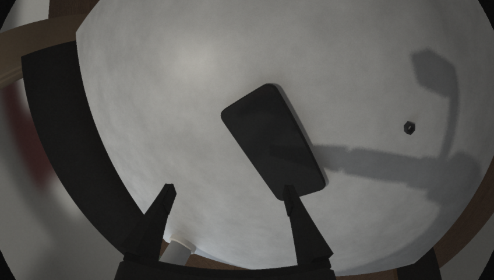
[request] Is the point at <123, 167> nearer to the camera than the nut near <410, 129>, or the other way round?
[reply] the nut near <410, 129>
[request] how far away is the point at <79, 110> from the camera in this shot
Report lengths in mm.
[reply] 295 millimeters.
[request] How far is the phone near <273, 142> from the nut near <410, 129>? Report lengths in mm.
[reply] Looks like 164 millimeters.
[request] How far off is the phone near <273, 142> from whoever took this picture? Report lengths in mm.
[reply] I'd estimate 175 millimeters.
